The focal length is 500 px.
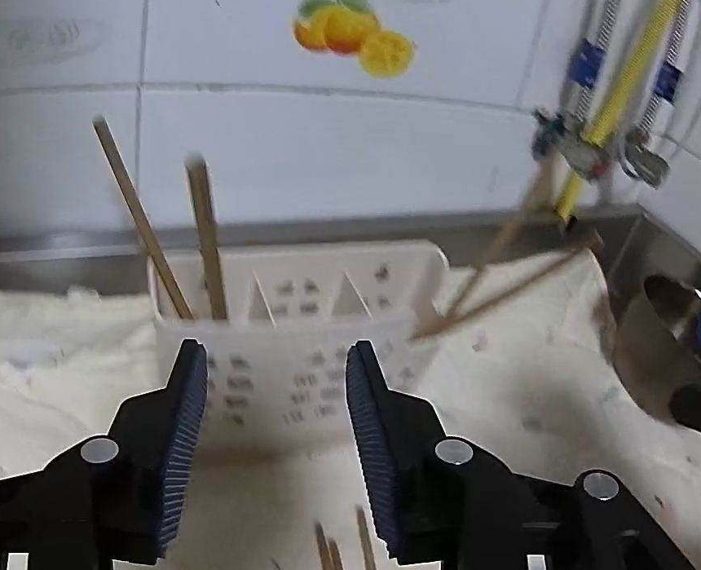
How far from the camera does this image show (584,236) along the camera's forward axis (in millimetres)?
576

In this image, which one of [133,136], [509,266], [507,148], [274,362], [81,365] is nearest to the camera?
[274,362]

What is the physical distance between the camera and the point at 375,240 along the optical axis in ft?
1.402

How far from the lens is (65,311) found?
305 mm

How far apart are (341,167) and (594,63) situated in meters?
0.260

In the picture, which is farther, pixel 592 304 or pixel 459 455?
pixel 592 304

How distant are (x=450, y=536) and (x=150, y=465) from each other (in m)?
0.050

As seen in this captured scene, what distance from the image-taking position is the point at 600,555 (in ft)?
0.195

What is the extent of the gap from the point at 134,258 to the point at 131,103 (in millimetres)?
108

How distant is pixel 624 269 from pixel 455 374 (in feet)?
1.235

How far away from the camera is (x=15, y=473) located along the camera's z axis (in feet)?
0.880

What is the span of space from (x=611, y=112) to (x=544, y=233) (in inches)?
6.10

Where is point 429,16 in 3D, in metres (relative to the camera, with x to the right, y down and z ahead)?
(0.066, -0.199, 0.338)

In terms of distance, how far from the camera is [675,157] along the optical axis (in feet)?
1.894

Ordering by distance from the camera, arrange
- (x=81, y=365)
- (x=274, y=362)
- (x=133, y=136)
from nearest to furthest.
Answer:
1. (x=274, y=362)
2. (x=133, y=136)
3. (x=81, y=365)

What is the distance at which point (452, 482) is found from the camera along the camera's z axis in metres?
0.079

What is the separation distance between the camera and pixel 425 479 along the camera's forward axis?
0.271 ft

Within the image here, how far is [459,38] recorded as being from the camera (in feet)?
1.184

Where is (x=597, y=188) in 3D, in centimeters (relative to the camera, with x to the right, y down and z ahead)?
(31.7, -11.2, 57.6)

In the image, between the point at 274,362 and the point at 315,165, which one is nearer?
the point at 274,362

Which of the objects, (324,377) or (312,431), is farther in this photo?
(312,431)

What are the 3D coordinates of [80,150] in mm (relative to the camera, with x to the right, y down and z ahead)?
(-178, -87, 290)

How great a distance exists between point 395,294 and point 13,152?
289 mm
